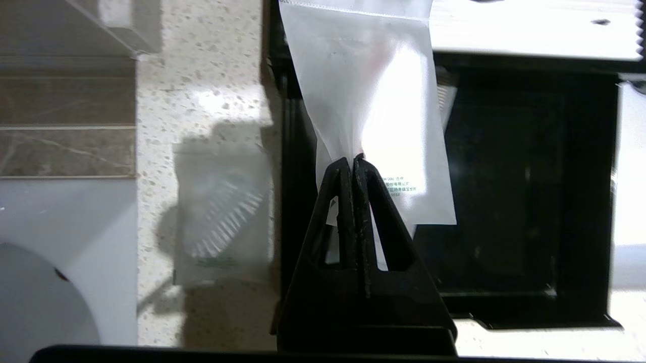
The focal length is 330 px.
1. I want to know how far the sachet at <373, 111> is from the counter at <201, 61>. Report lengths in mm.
181 millimeters.
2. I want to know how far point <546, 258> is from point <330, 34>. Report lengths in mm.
221 millimeters.
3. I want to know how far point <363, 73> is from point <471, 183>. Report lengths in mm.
138 millimeters.
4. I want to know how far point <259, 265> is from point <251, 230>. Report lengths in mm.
28 millimeters.
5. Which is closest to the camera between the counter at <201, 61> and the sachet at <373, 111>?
The sachet.
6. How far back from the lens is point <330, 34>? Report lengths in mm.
146 millimeters.
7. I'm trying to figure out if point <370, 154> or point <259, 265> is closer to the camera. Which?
Point <370, 154>.
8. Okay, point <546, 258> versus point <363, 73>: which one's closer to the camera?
Point <363, 73>.
